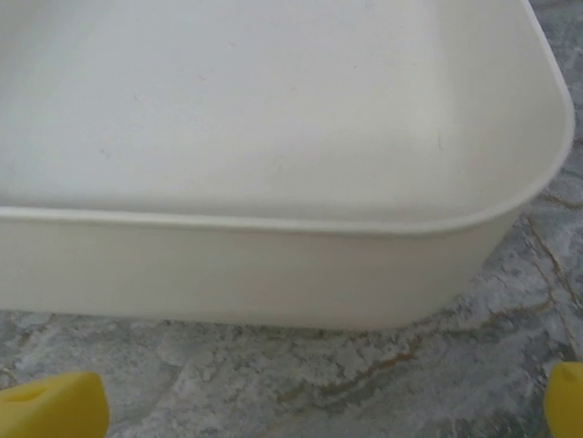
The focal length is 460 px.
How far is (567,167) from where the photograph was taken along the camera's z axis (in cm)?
20.4

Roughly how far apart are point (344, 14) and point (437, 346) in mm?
217

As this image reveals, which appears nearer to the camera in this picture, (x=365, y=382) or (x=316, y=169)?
(x=365, y=382)

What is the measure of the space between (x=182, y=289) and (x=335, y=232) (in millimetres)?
57

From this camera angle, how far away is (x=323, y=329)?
16.1cm

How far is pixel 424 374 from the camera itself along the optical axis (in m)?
0.15

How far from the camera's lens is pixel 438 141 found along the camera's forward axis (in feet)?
0.68

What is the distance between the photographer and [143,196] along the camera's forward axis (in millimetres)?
202

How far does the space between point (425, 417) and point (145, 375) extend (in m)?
0.09

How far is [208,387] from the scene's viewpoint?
15.3 centimetres

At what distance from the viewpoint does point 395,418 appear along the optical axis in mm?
143

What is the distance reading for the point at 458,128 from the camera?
200 millimetres

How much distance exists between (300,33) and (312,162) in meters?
0.11

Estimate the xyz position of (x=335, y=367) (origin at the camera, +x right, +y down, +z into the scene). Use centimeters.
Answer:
(1.5, 5.1, 15.4)

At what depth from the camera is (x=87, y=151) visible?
0.717 feet

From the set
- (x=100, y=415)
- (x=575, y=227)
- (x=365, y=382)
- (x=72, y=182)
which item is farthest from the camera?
(x=72, y=182)

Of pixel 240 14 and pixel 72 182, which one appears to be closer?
pixel 72 182

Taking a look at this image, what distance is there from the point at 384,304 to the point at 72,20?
0.27 metres

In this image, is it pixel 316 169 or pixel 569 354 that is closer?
pixel 569 354

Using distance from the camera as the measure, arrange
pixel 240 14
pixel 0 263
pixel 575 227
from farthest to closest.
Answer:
1. pixel 240 14
2. pixel 575 227
3. pixel 0 263

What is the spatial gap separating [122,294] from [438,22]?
21.4 centimetres

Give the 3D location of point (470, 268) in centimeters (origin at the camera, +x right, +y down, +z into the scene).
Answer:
(5.1, 1.4, 12.5)

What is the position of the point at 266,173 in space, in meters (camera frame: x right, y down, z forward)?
(-0.011, -0.021, 0.207)
